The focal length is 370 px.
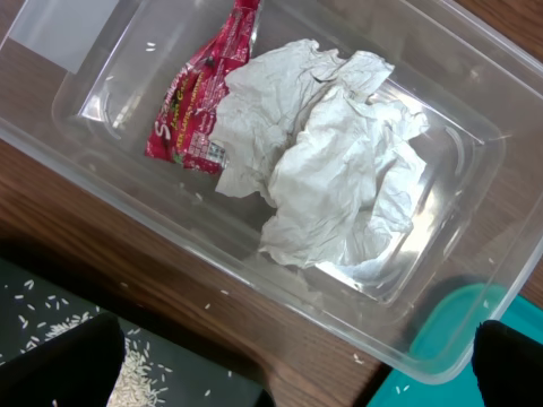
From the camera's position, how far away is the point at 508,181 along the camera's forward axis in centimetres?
27.0

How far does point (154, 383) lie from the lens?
30.4cm

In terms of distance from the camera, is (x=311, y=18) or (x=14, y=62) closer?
(x=14, y=62)

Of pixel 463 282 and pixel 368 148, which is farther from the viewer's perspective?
pixel 463 282

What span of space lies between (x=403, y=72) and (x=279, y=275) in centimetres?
18.8

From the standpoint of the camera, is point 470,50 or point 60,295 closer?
point 470,50

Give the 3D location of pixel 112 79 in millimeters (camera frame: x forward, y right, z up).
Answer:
(287, -119, 94)

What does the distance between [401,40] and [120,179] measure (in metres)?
0.231

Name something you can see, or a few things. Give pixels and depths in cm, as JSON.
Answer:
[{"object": "red wrapper", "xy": [203, 95], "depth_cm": 26.3}]

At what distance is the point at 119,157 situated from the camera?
0.952ft

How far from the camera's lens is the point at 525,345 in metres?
0.073

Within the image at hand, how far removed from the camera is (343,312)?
302 millimetres

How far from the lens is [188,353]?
30.2 centimetres

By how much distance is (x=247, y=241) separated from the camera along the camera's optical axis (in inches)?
11.70

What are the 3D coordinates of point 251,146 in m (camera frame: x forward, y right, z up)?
(0.273, -0.014, 0.042)

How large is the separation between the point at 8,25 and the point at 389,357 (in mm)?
272

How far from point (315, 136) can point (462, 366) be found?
0.556ft

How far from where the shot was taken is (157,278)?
30.4 cm
